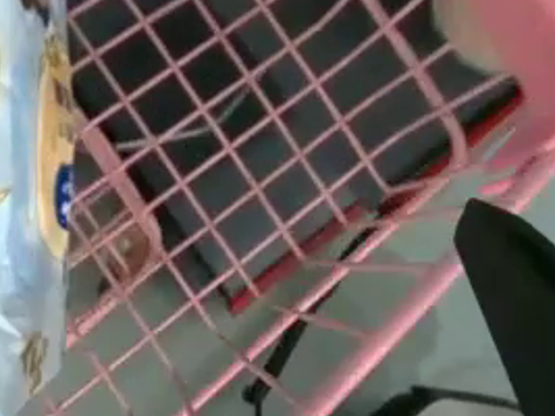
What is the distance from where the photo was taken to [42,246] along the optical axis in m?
0.215

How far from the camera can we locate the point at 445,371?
0.800 m

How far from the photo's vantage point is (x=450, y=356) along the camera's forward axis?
2.631 ft

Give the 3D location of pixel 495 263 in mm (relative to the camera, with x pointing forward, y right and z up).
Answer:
(126, 36, -10)

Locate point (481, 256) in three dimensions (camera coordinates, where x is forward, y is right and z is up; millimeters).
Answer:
(131, 35, -9)

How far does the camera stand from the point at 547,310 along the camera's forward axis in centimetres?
11.3

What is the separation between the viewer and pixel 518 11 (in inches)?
9.55

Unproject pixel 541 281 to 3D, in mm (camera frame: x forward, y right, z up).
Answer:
(114, 39, -11)

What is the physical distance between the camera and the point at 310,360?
3.110 feet

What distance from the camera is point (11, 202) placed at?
0.645ft

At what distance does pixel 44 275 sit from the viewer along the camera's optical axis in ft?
0.709

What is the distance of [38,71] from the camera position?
0.217m
